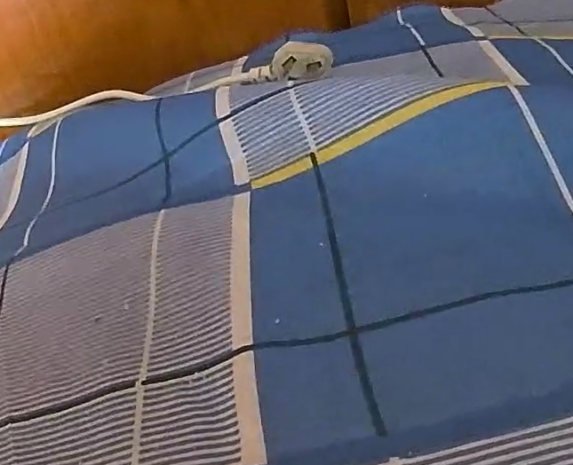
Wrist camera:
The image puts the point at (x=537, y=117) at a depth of 0.20 meters.
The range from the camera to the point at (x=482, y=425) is 0.13 meters.
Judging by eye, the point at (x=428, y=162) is 0.22 meters from the camera.
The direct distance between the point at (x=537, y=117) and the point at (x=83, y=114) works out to 0.29 meters.
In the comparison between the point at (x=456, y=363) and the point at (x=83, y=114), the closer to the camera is the point at (x=456, y=363).
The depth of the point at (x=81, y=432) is 0.17 meters.
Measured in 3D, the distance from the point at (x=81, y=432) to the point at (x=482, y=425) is 0.13 meters.
